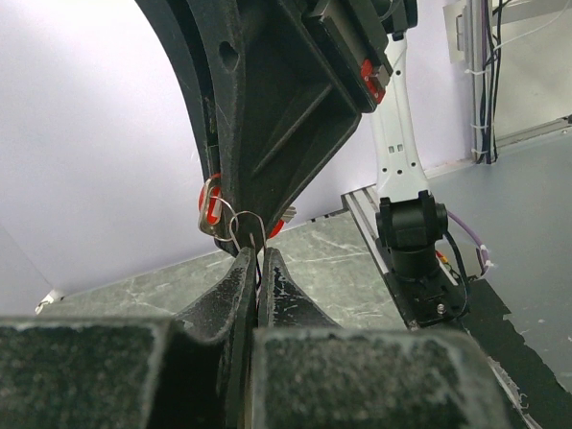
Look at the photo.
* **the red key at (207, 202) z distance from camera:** 15 cm.
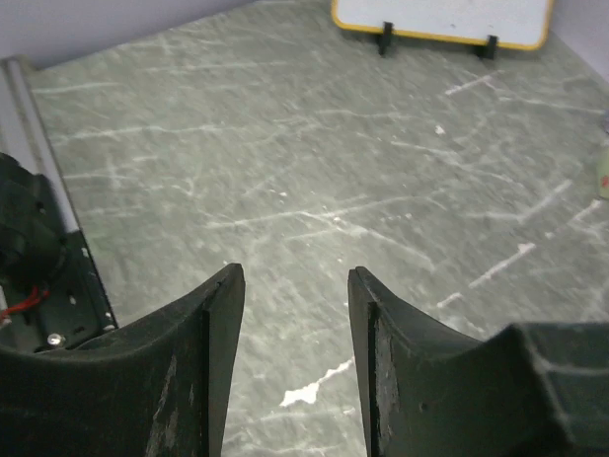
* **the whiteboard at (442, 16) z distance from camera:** 52 cm.
